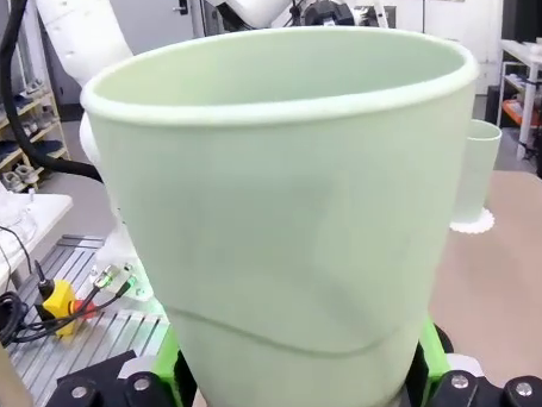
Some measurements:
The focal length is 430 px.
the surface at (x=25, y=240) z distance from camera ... 2.9 feet
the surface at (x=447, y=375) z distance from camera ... 0.3 feet
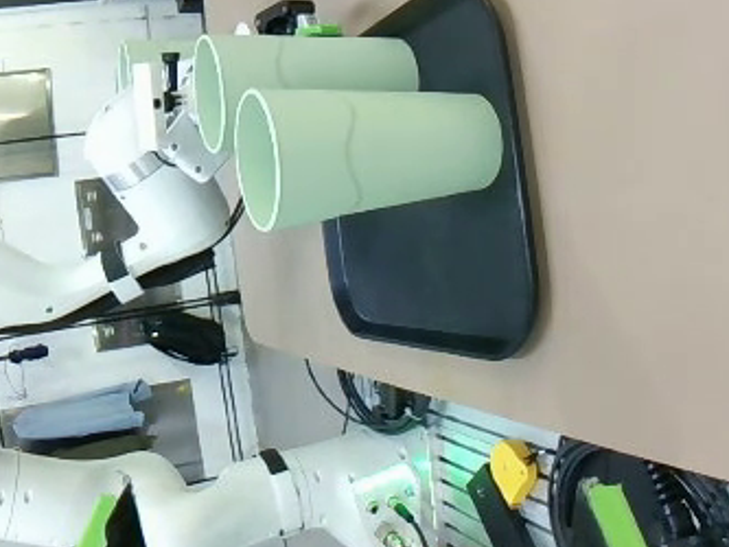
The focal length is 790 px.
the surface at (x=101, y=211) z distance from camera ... 13.4 feet
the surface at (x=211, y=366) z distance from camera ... 13.9 feet
